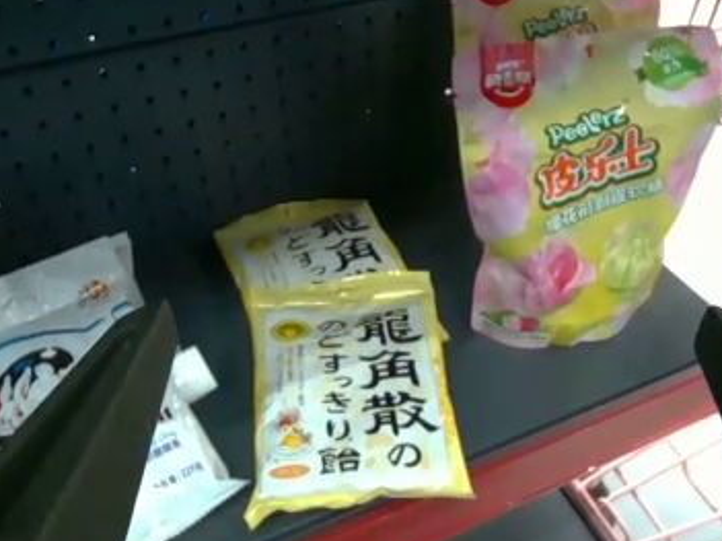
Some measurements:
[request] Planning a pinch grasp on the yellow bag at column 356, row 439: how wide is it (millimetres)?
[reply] The yellow bag at column 356, row 439: about 123 mm.
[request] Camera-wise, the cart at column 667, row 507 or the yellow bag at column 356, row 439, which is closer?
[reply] The yellow bag sits closer.
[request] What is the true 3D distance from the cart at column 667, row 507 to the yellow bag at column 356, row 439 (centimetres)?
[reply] It comes to 71.1 cm.
